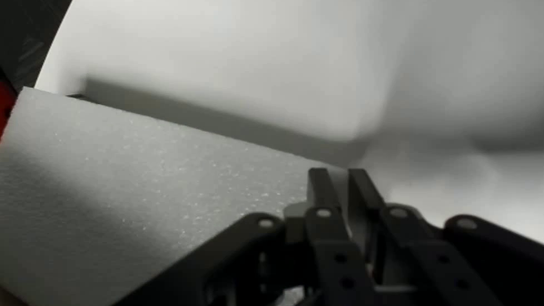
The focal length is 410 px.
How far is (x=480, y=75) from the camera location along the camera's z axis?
0.540 ft

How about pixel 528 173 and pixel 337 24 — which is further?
pixel 337 24

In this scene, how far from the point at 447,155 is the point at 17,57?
2.45 m

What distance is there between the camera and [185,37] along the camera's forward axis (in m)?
0.24

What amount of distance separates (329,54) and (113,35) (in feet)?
0.54

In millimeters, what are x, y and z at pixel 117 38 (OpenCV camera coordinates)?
(-107, -79, 278)

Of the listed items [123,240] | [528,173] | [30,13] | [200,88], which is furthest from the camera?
[30,13]

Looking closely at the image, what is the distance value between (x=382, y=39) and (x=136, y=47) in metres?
0.17

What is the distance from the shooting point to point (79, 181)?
233 mm

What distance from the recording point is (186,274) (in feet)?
0.32

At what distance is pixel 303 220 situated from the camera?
13.0 cm

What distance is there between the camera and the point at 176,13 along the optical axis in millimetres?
243

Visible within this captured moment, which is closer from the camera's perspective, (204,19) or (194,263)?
(194,263)

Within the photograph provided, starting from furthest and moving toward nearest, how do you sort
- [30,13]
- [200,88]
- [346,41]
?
[30,13], [200,88], [346,41]

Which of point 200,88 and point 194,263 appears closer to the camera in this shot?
point 194,263

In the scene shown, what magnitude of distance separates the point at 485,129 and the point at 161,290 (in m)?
0.14

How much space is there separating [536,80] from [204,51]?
165 mm

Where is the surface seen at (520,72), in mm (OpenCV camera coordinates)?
(94, -31, 157)

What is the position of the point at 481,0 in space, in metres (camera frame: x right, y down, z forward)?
(0.080, -0.058, 0.158)

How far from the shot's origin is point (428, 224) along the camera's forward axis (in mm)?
123

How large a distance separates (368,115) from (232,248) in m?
0.11

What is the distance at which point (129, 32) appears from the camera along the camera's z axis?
27.0cm

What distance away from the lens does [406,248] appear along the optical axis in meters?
0.10
